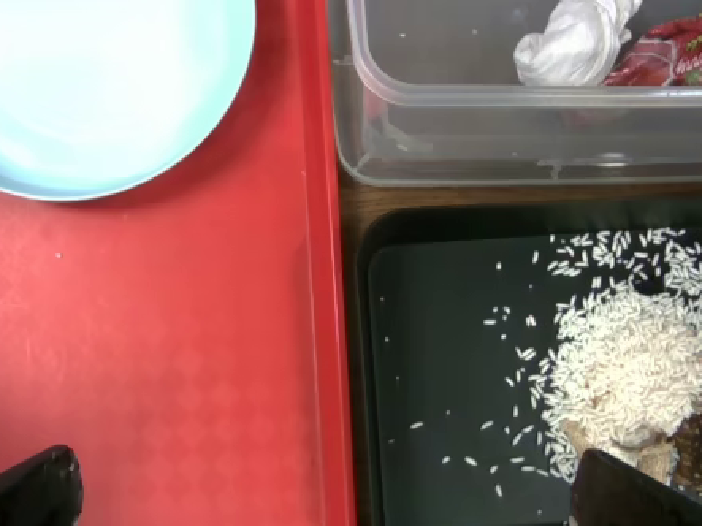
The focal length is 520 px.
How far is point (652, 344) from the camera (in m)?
0.261
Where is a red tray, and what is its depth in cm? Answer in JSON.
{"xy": [143, 365], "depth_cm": 25.8}
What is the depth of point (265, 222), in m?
0.267
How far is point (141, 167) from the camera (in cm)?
26.3
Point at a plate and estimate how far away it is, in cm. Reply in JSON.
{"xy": [70, 80], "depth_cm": 27.2}
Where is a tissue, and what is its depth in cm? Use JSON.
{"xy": [569, 49], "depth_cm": 24.2}
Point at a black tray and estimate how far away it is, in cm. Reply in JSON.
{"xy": [434, 319], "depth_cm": 26.3}
